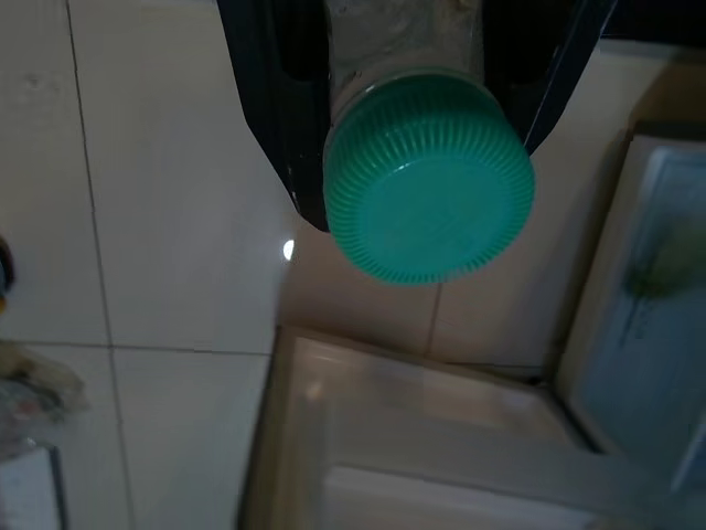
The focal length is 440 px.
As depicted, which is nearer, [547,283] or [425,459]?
[425,459]

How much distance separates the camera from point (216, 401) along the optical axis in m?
0.863

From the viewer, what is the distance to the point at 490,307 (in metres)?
0.844

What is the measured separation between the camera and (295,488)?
435mm

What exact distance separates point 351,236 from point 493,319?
83.6 centimetres

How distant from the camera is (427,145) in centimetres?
6.1

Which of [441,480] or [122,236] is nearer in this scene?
[441,480]

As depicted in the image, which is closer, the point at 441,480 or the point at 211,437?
the point at 441,480

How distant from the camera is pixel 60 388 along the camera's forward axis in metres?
0.818

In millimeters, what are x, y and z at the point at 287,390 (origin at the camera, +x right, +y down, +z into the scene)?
(-89, 157, 588)

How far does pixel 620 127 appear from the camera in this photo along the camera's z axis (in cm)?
72.4

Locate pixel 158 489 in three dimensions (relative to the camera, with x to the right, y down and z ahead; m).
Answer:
(-0.417, 0.461, 0.925)

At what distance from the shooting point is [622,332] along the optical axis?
0.723m

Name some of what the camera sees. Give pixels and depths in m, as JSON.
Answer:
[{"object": "green-capped bottle", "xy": [429, 178], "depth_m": 0.063}]

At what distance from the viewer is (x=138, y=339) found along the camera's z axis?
0.805 meters

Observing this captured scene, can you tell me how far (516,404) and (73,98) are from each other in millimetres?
891

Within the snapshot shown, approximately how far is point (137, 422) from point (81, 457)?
14.9cm

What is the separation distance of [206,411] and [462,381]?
1.650 feet
